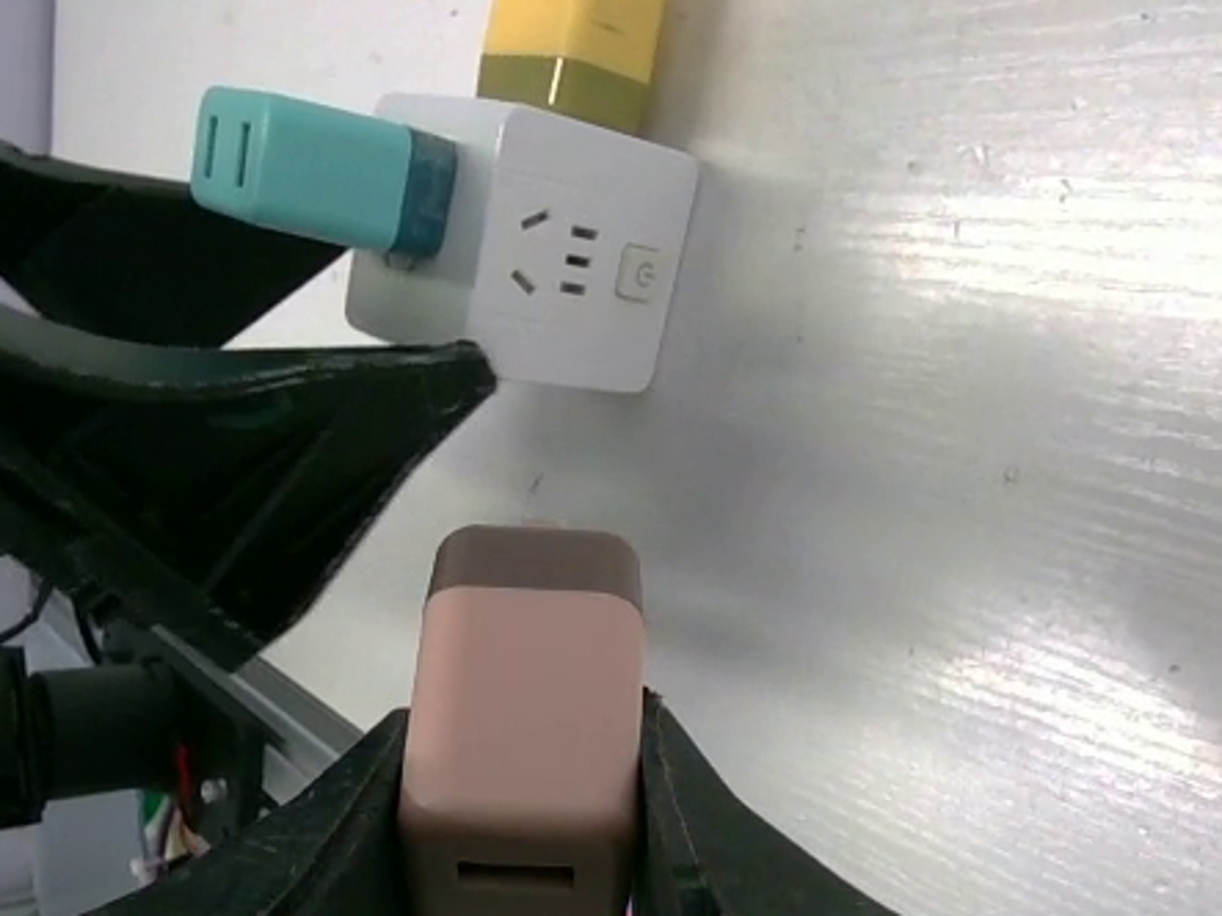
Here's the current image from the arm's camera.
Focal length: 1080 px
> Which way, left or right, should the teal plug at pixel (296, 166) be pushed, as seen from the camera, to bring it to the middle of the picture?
right
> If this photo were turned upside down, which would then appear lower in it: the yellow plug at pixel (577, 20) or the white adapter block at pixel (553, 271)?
the yellow plug
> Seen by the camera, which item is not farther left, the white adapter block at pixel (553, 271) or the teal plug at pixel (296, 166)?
the white adapter block
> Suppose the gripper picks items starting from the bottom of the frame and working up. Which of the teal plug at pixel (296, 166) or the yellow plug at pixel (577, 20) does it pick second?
the yellow plug
